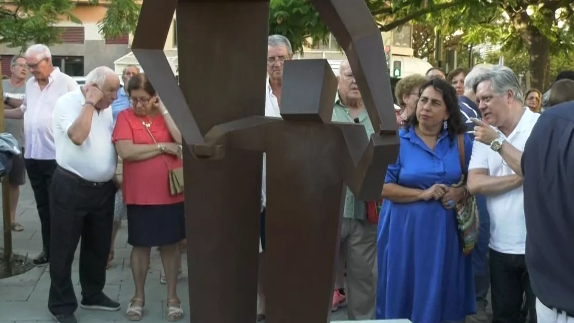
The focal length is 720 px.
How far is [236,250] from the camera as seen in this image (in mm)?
3039

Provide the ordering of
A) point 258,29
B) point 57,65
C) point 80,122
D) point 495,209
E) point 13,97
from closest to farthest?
point 258,29, point 495,209, point 80,122, point 13,97, point 57,65

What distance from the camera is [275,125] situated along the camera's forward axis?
2.76 meters

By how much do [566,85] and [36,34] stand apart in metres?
15.0

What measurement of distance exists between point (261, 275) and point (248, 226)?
1.83 meters

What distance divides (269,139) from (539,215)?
1.01m

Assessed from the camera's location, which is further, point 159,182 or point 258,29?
point 159,182

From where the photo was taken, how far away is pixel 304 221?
2.78 meters

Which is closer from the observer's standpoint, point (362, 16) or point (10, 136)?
point (362, 16)

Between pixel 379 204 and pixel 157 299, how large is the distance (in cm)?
208

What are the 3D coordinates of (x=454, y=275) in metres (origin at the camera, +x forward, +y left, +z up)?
(4.27, -0.98, -0.67)

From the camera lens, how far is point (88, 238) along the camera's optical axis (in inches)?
214

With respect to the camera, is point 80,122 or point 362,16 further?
point 80,122

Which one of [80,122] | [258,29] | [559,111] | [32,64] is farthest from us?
[32,64]

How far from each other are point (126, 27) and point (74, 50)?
70.5ft

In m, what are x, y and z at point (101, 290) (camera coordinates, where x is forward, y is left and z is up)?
(5.64, 1.45, -1.01)

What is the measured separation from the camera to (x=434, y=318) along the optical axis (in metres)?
4.18

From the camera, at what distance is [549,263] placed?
2422 millimetres

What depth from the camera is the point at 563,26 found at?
15.8m

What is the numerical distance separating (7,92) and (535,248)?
26.7ft

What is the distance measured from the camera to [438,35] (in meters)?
24.6

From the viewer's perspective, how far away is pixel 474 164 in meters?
4.13

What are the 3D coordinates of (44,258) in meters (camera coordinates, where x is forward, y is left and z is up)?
(6.90, 2.32, -0.93)
